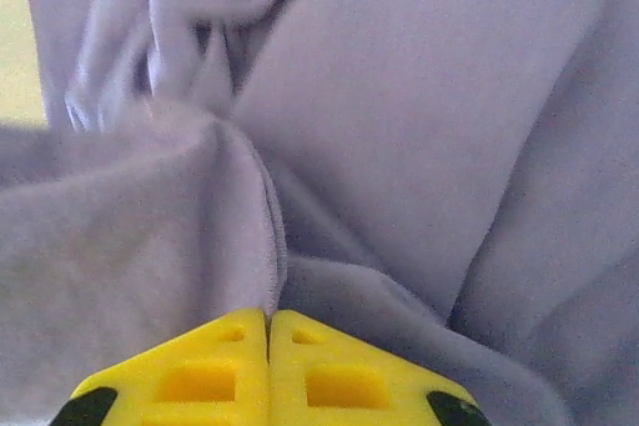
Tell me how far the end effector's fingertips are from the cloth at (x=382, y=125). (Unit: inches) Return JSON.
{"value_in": 2.8}
